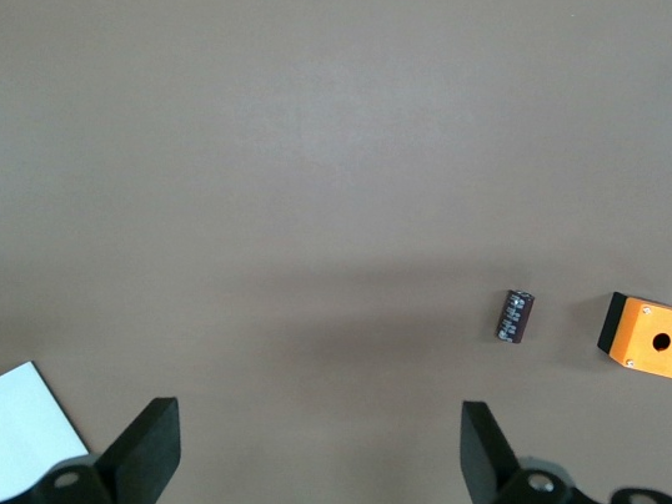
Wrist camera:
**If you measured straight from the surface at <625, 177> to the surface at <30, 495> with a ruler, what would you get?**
64.5 cm

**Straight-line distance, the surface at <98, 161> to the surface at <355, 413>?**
45.8 cm

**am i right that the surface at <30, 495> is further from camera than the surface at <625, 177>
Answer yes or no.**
no

